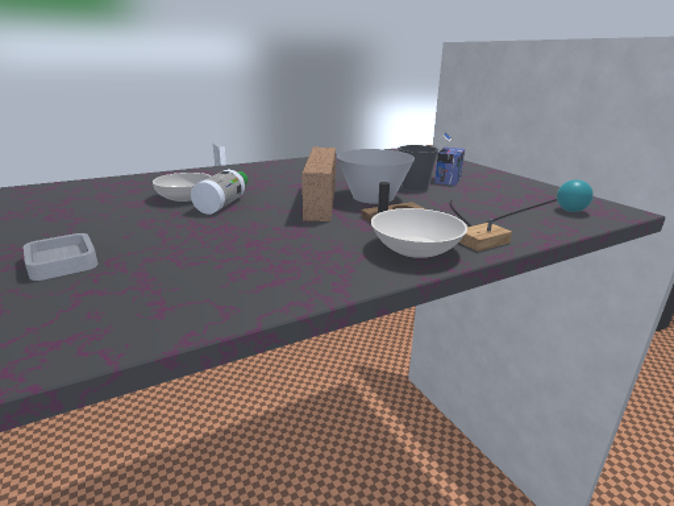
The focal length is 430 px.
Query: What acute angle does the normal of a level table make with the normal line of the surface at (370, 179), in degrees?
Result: 67°
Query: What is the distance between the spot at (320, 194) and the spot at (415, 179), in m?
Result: 0.263 m
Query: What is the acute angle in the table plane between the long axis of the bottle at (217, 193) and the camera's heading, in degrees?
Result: 14°
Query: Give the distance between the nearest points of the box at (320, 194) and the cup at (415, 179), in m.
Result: 0.128 m
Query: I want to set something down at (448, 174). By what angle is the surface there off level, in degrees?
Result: 90°
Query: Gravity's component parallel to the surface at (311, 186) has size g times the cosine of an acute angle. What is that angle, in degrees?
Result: 0°
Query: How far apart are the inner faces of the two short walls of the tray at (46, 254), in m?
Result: 0.072 m
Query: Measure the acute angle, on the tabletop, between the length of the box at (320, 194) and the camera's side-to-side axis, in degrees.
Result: 88°
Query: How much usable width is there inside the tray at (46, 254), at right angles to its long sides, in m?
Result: 0.060 m
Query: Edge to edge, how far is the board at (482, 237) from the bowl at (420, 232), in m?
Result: 0.014 m
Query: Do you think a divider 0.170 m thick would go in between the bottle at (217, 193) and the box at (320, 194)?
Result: Nope
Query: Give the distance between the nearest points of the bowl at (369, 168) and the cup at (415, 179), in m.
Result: 0.012 m
